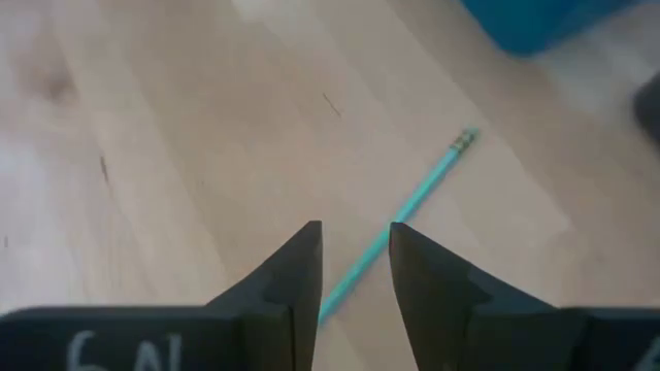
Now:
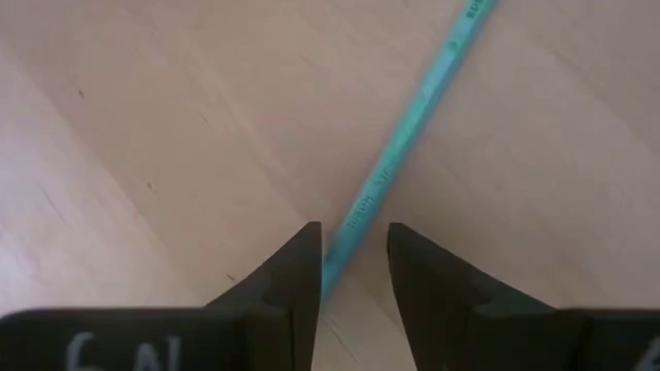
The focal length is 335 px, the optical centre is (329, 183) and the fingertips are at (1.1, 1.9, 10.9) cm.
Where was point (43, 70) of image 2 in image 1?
[185, 165]
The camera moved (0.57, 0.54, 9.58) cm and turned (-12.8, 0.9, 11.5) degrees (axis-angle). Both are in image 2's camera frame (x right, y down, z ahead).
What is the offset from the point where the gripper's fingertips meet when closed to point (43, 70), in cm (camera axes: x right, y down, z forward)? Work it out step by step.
Match in image 1: (185, 165)
Lens distortion: small
Without the rotation = (185, 165) rotated by (12.8, -0.9, -11.5) degrees = (166, 119)
Shift in x = 166 - 43 = 123 px
Pixels from centre = 166 - 329 = -163 px
Depth = (focal length * move right - pixels from centre * move ahead) / shift = (335 * 0.57 - (-163) * 9.58) / 123 = (190.95 - (-1561.54)) / 123 = 1752.49 / 123 = 14.2 cm
Right of the camera ~ -12.3 cm
Down from the camera ~ -4.8 cm
Offset = (right, down, depth) - fingertips = (-12.3, -4.8, 14.2) - (1.1, 1.9, 10.9) = (-13.4, -6.7, 3.3) cm
Between the fingers? no
